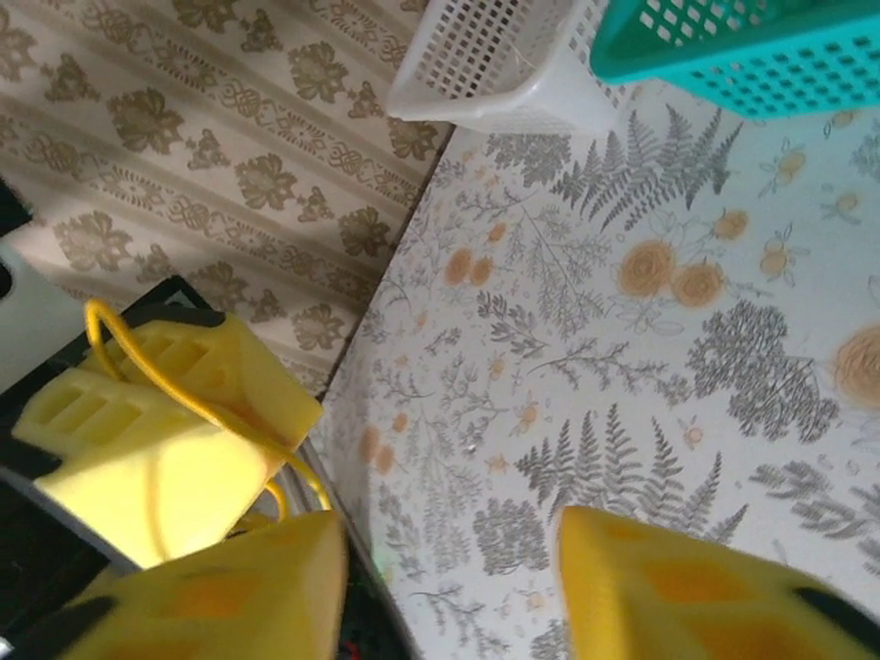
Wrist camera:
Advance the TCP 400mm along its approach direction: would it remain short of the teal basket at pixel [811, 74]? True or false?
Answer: False
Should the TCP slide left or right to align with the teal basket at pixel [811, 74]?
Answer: right
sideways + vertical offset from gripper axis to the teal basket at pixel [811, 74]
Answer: Right 173mm, up 75mm
